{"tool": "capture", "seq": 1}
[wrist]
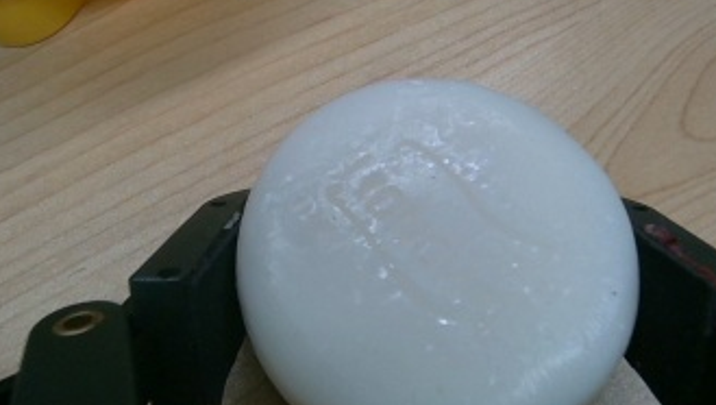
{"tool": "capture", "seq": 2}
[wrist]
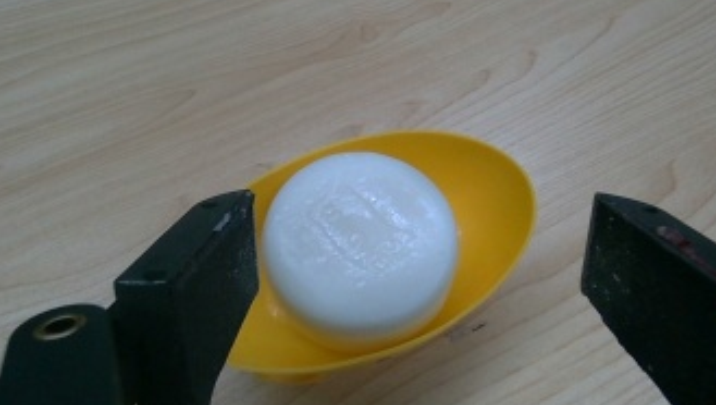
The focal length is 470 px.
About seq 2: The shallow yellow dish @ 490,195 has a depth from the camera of 177 mm.
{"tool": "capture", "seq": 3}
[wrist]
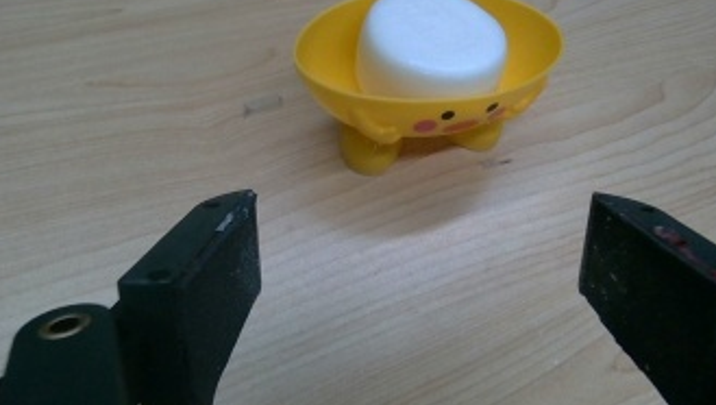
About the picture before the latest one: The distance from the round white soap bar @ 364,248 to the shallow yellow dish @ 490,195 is 59 mm.
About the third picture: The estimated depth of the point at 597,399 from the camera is 184 mm.
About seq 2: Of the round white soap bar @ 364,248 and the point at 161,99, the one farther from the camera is the point at 161,99.
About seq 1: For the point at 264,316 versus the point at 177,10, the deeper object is the point at 177,10.
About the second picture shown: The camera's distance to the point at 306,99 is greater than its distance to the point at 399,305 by 114 mm.
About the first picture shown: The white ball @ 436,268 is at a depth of 69 mm.
